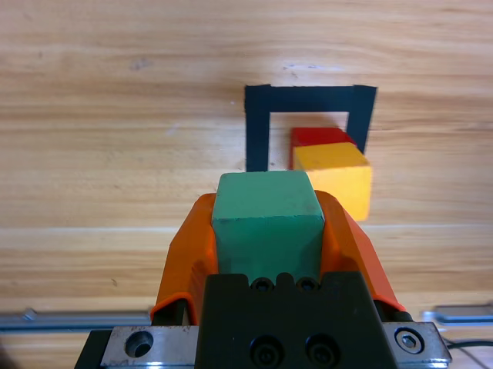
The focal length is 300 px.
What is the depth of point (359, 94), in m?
0.236
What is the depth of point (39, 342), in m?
0.361
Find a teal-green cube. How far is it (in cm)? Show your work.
Position in the image: (267, 215)
Opposite edges: (213, 228), (324, 224)
Apparent size = √((324 - 213)² + (228 - 224)²) = 111 px
Actual size ≈ 3.9 cm
Depth = focal length × actual size / apparent size = 300 × 3.9 / 111 = 10.5 cm
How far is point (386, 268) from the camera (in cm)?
32.0
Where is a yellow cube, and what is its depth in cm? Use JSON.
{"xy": [337, 169], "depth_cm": 17.7}
